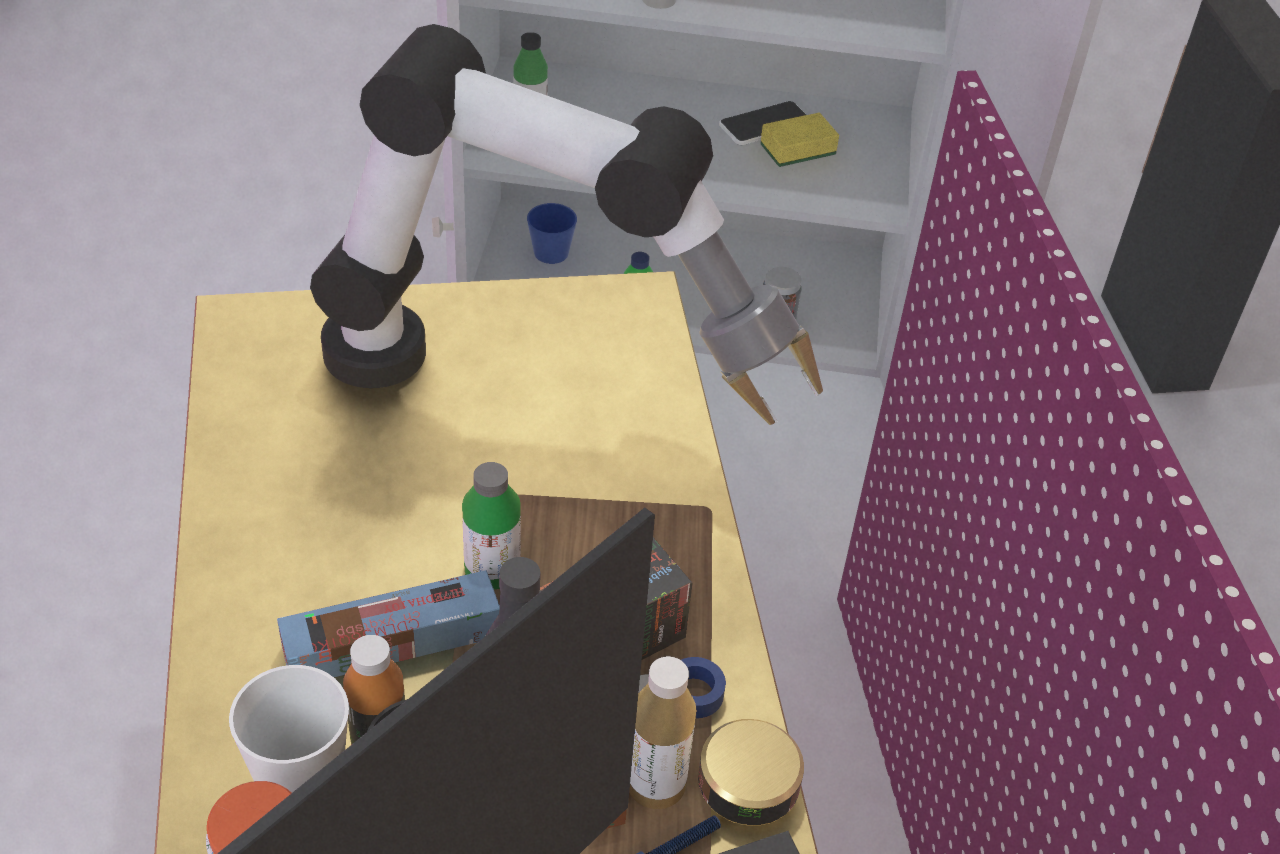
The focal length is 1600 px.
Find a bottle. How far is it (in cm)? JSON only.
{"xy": [490, 522], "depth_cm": 139.4}
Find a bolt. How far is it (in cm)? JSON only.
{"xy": [687, 837], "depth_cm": 127.4}
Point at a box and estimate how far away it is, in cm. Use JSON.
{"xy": [393, 619], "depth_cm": 137.6}
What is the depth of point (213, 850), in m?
1.118
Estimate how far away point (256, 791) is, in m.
1.144
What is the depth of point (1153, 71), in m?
3.331
